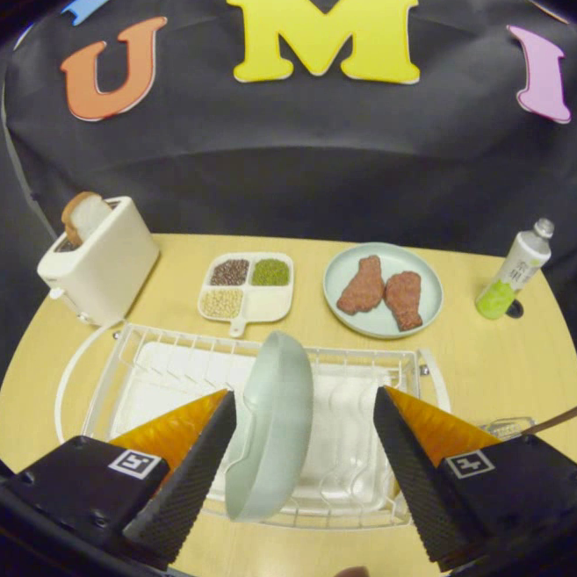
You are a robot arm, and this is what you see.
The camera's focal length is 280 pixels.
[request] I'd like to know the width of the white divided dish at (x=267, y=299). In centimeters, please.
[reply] 16.8cm.
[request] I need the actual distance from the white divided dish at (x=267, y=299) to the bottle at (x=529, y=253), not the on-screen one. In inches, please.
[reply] 16.8in.
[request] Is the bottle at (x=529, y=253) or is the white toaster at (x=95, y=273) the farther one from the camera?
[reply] The white toaster.
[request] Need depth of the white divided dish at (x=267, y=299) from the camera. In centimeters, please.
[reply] 47.3cm.
